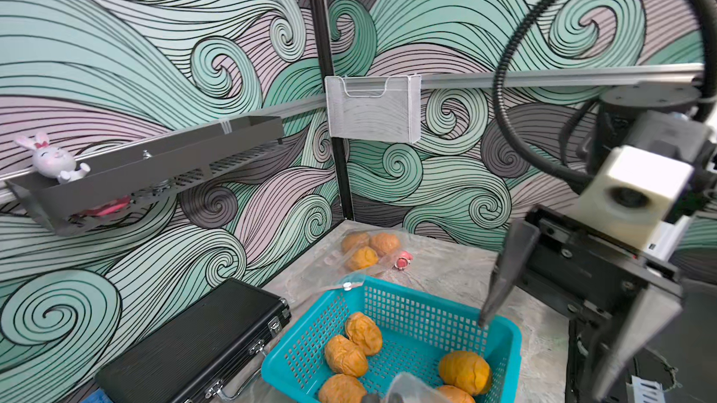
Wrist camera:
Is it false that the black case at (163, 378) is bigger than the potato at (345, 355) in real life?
No
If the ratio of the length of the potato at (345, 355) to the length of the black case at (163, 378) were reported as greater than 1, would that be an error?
Yes
